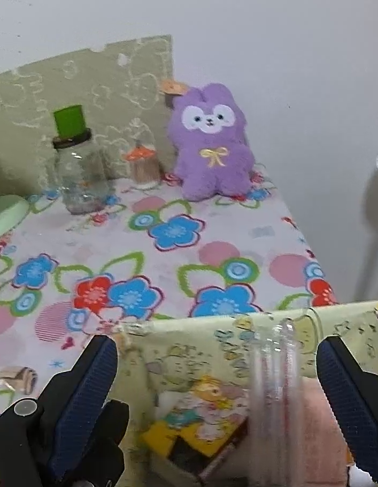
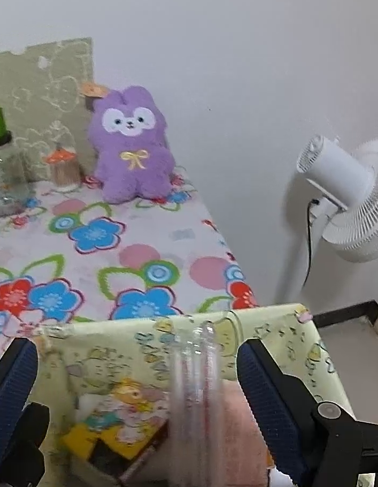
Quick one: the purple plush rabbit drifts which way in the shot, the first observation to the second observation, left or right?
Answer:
left
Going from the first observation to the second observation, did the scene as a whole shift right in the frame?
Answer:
no
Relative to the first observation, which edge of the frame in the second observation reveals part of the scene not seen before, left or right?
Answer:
right
